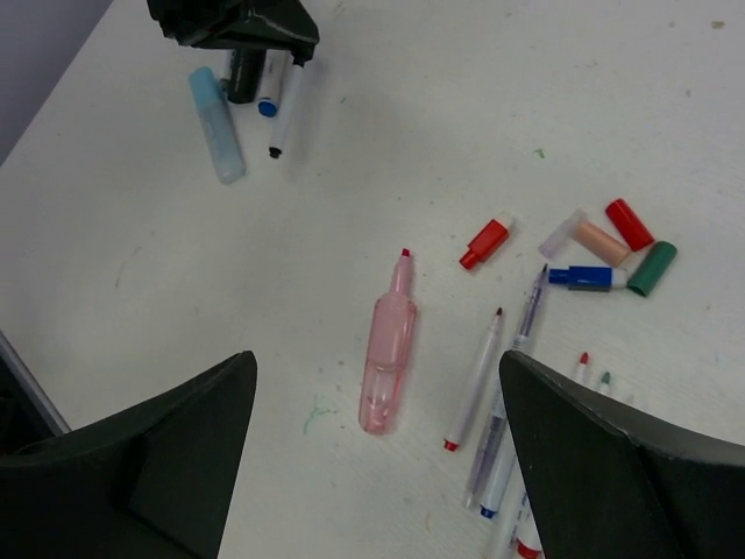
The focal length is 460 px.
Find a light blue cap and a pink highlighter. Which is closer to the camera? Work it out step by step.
Light blue cap: at (205, 87), depth ~ 39.4 cm
Pink highlighter: at (391, 328), depth ~ 28.6 cm
Comparison: 28.6 < 39.4
Answer: pink highlighter
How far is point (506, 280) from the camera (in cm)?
28.1
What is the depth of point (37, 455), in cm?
6.8
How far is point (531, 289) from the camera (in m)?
0.274
